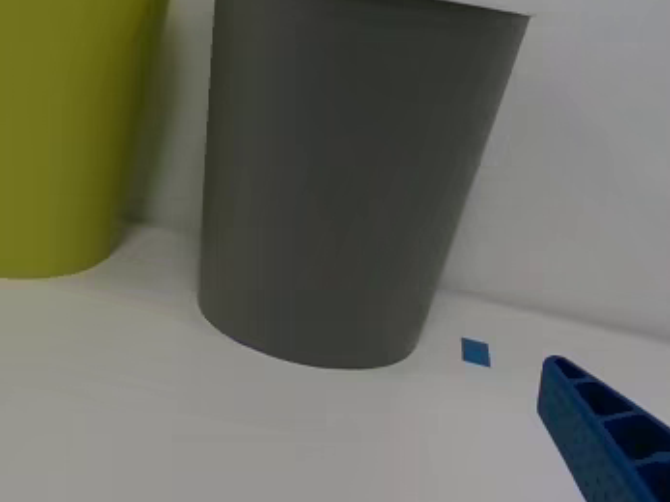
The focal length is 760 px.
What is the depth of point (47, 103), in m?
0.475
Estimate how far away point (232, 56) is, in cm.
44.2
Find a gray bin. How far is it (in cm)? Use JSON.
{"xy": [340, 159], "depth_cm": 42.2}
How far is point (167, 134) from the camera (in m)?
0.644
